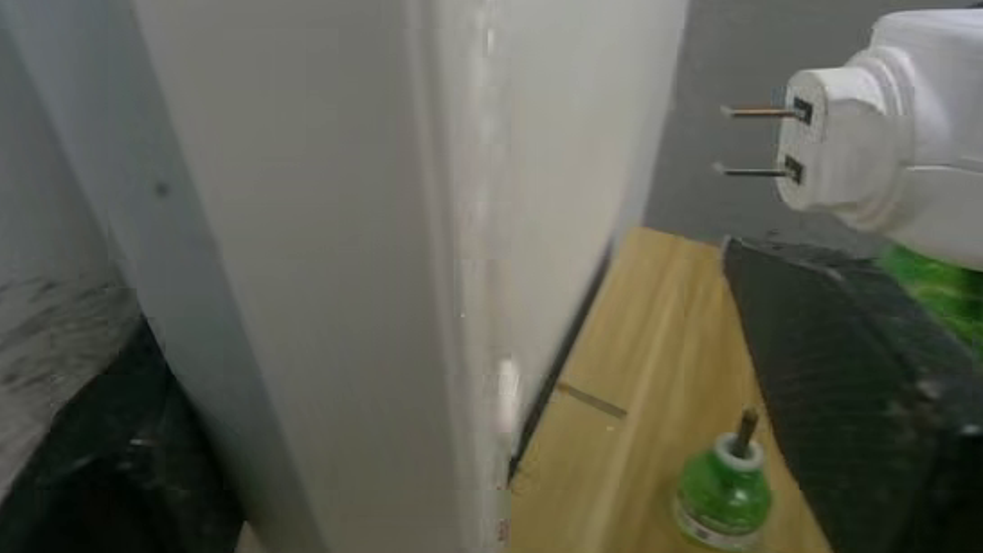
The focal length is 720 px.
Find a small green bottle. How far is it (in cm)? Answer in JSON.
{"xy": [719, 492], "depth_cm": 33.7}
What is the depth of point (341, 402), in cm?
6.7
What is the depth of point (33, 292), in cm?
7.7
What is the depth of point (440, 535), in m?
0.078
